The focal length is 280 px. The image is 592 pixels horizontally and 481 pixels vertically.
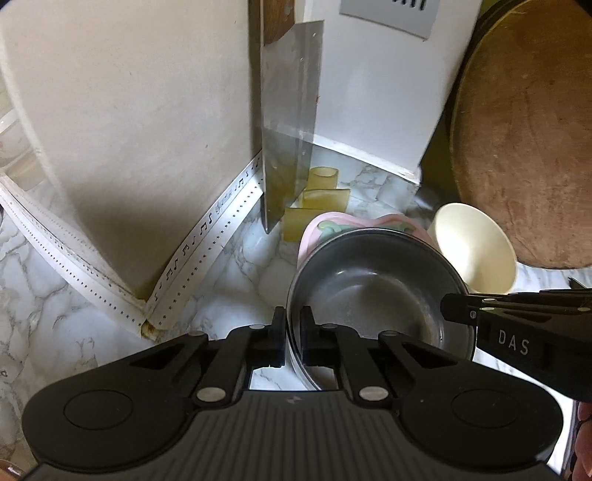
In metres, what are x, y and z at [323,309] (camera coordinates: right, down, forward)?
(0.020, 0.044, 0.183)

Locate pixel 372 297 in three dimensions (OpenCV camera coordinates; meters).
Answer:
(0.055, 0.038, 0.186)

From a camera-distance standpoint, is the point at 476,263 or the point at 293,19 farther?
the point at 476,263

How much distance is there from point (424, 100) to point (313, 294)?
19.5cm

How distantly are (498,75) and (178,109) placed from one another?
0.233 metres

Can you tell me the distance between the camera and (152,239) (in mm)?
146

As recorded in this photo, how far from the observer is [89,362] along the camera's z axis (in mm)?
183

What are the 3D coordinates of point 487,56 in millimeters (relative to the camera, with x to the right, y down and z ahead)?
(151, -146, 137)

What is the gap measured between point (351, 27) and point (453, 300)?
0.226 m

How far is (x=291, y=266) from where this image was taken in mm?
262

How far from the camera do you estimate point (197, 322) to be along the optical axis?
0.214m

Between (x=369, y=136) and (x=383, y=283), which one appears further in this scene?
(x=369, y=136)

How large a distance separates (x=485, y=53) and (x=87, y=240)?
0.285 meters

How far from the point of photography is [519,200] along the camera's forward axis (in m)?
0.226

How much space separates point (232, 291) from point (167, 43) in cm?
20.0

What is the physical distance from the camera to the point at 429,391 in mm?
55

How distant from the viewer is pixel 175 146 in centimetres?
13.2

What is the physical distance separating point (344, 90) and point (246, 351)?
24.1cm

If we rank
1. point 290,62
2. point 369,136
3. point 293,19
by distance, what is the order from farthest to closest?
point 369,136, point 290,62, point 293,19

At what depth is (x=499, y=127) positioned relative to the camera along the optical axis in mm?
179

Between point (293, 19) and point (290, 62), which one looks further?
point (290, 62)

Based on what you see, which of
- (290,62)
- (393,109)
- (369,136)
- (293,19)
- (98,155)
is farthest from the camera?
(369,136)

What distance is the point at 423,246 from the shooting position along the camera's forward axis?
0.550ft
